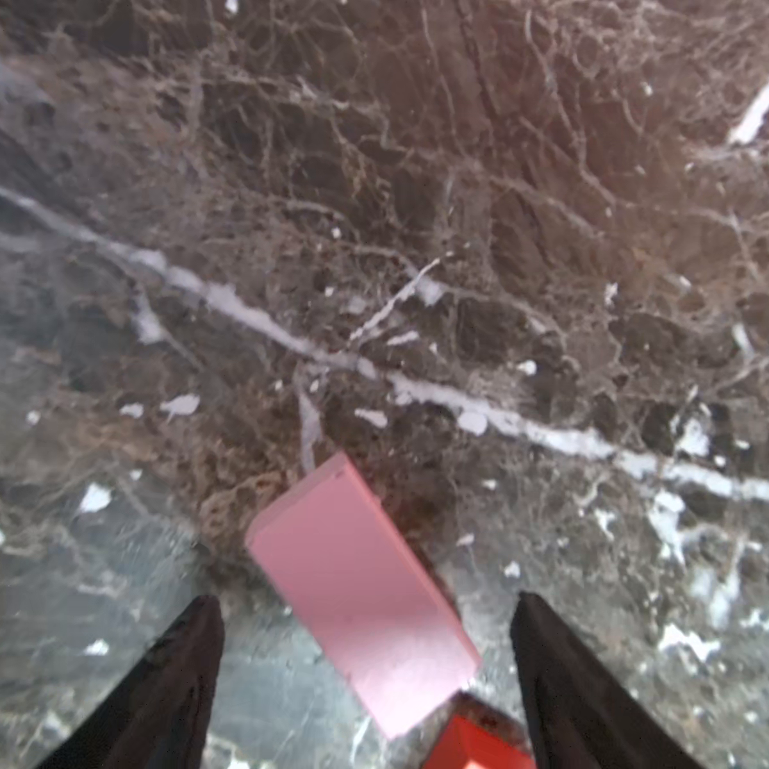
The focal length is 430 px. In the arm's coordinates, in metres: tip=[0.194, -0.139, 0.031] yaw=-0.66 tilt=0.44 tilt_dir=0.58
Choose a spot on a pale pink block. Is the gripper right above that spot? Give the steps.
Pale pink block: at (345, 566)
Spot straight below the gripper: (361, 603)
Gap right in the image ≈ -0.004 m
Gap up in the image ≈ 0.008 m
Image right, in the arm's axes = (cos(yaw), sin(yaw)) = (cos(-0.66), sin(-0.66)) = (0.790, -0.613)
Image up, in the arm's axes = (-sin(yaw), cos(yaw)) = (0.613, 0.790)
Move = gap right × image right + gap up × image up = -0.004 × (0.790, -0.613) + 0.008 × (0.613, 0.790) = (0.002, 0.009) m
Target = tip + move = (0.194, -0.139) + (0.002, 0.009) = (0.196, -0.130) m
Length of the move = √(0.002² + 0.009²) = 0.009 m
Lined up (within 0.02 m)? 0.009 < 0.02, so yes
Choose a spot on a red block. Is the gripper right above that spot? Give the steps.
Red block: at (479, 745)
Spot straight below the gripper: (361, 603)
Gap right in the image ≈ 0.033 m
Gap up in the image ≈ -0.044 m
Image right, in the arm's axes = (cos(yaw), sin(yaw)) = (cos(-0.66), sin(-0.66)) = (0.790, -0.613)
Image up, in the arm's axes = (-sin(yaw), cos(yaw)) = (0.613, 0.790)
Move = gap right × image right + gap up × image up = 0.033 × (0.790, -0.613) + (-0.044) × (0.613, 0.790) = (-0.001, -0.055) m
Target = tip + move = (0.194, -0.139) + (-0.001, -0.055) = (0.193, -0.194) m
Length of the move = √((-0.001)² + (-0.055)²) = 0.055 m
Lined up (within 0.02 m)? 0.055 ≥ 0.02, so no
